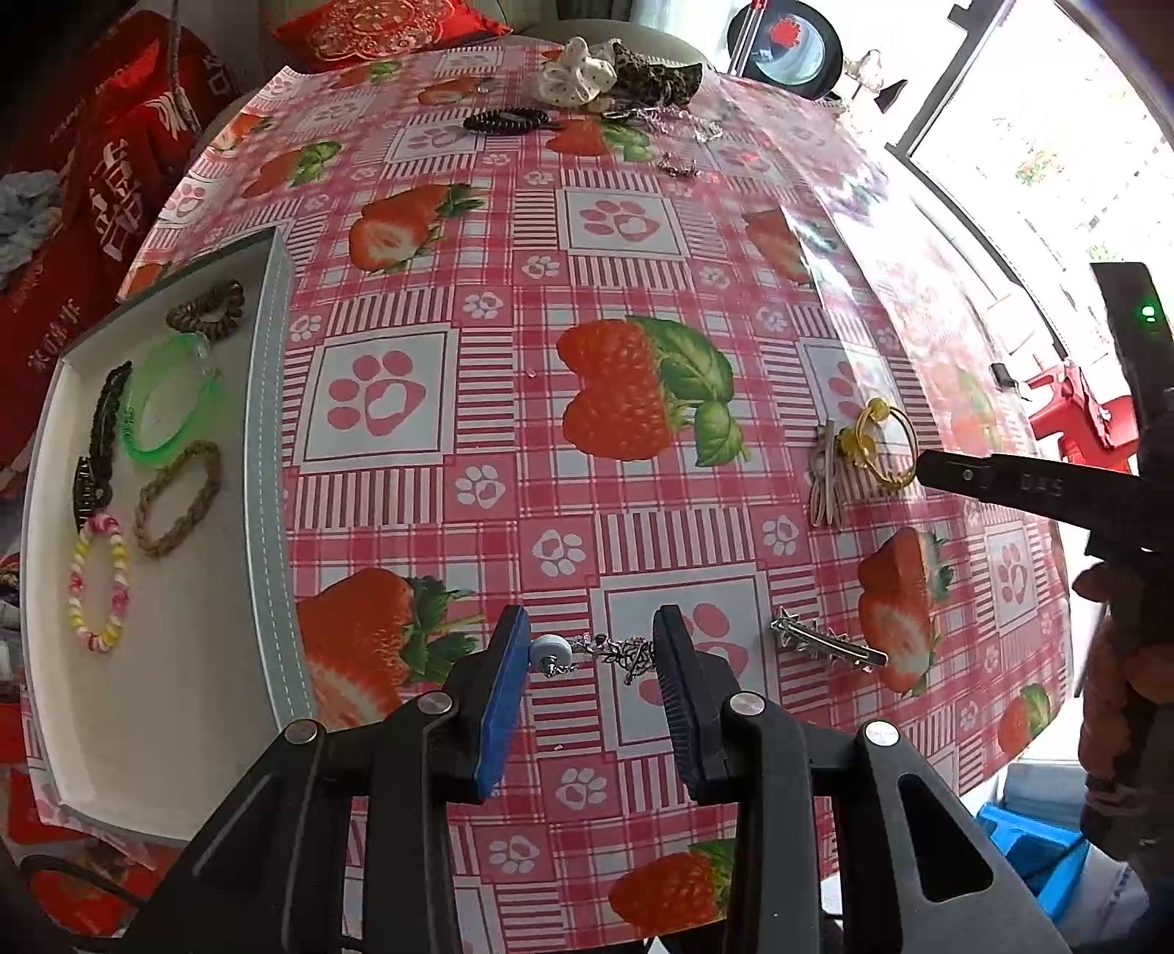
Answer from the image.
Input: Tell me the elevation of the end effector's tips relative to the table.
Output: 1.6 inches
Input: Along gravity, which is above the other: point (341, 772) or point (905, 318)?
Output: point (341, 772)
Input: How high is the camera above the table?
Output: 6.8 inches
